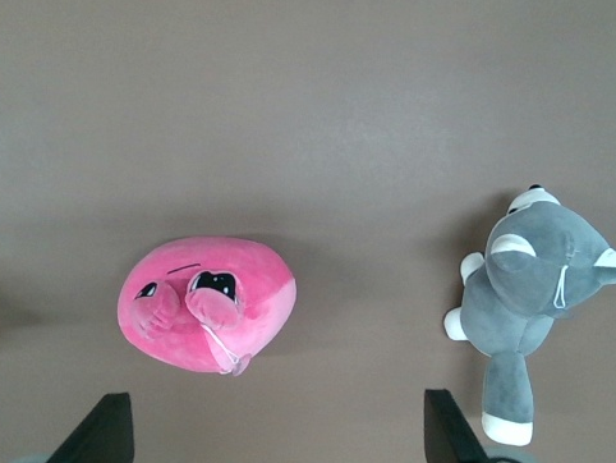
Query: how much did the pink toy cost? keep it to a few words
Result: can't tell from the photo
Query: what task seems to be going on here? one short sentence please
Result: a gripper seems to be getting ready to pick up a soft toy.
Query: depth from camera for the grey-and-white wolf plush near column 532, row 287
In m, please. Tell me briefly.
Result: About 0.475 m.
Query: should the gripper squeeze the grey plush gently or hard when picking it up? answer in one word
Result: gently
Query: What distance is the surface at column 504, row 23 from the camera at? In m, please. Tell me briefly.
Result: The surface at column 504, row 23 sits about 0.581 m away.
Query: For this image, determine the depth of the pink toy near column 207, row 301. In m, please. Tell me briefly.
Result: It's roughly 0.433 m from the lens.
